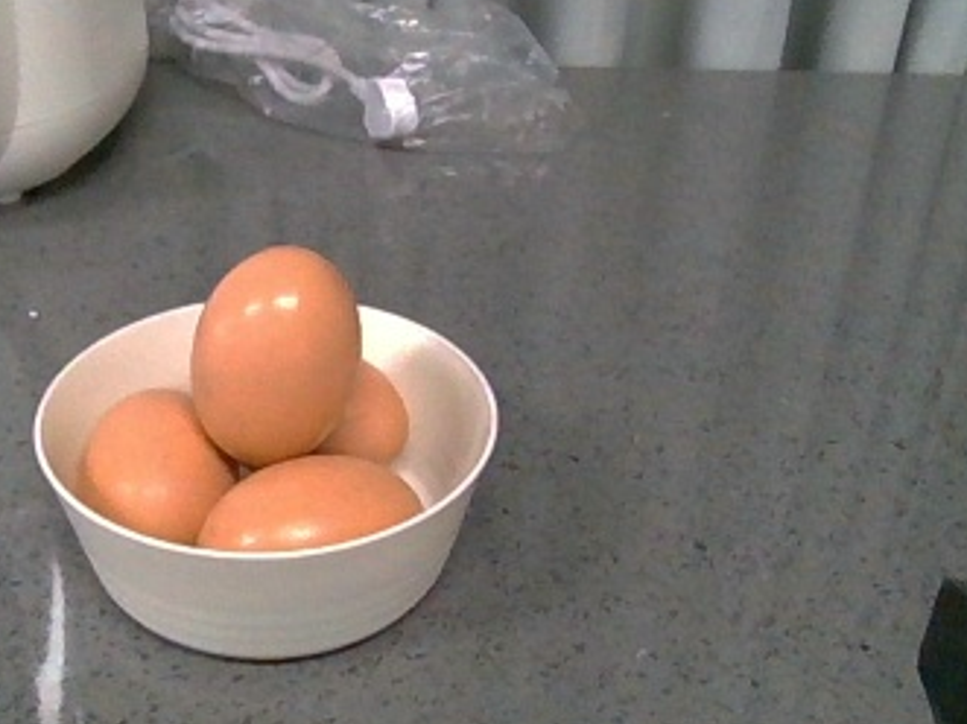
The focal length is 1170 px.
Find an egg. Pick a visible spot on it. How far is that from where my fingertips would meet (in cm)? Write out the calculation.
Where the fingertips would meet: at (427, 614), depth ~ 10.0 cm
Egg: at (278, 325), depth ~ 28.1 cm
Ahead = object depth - fingertip depth = 28.1 - 10.0 = 18.1 cm
Right of the fingertips ~ -2.2 cm
Down from the fingertips ~ -2.9 cm
Straight-line distance = sqrt(ahead**2 + right**2 + down**2) = sqrt(18.1**2 + (-2.2)**2 + (-2.9)**2) = 18.5 cm
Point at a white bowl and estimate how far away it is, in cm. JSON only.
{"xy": [322, 599], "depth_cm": 27.0}
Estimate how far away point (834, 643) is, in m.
0.294
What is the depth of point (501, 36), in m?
0.601
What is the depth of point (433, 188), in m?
0.555
